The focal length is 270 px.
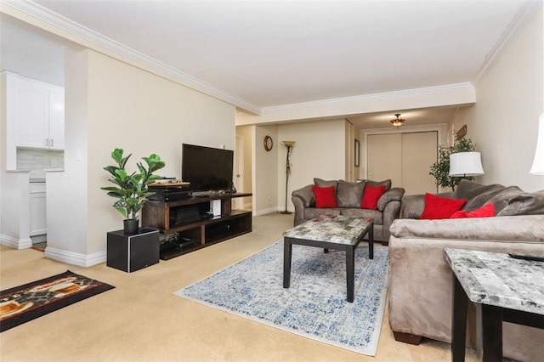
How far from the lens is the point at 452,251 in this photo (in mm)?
1317

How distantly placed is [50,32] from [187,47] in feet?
4.06

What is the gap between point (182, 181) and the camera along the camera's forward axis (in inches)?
147

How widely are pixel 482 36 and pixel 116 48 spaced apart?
3915 mm

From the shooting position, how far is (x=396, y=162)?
26.2 feet

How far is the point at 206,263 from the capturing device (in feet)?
9.50

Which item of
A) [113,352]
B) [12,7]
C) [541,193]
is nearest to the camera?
[113,352]

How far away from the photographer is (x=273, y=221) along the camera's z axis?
554 cm

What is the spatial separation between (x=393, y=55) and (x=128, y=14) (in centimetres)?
289

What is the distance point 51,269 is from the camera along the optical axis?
8.98 feet

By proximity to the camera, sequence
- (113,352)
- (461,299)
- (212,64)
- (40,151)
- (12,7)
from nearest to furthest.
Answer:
(461,299) < (113,352) < (12,7) < (212,64) < (40,151)

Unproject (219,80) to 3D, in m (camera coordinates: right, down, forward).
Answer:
(-0.80, -1.54, 4.19)

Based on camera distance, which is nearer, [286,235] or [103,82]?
[286,235]

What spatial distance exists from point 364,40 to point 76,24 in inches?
113

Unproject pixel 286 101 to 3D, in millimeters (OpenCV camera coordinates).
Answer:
(293, -1563, 5395)

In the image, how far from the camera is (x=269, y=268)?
108 inches

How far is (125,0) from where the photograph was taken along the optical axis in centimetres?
228

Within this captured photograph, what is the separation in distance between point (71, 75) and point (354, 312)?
11.7 feet

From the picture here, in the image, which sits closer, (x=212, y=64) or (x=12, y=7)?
(x=12, y=7)

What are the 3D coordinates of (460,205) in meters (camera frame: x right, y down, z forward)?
(2.02, 0.26, 2.94)

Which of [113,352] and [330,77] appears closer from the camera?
[113,352]

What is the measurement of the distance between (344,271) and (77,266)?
2.71 m

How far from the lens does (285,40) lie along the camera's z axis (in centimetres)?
294
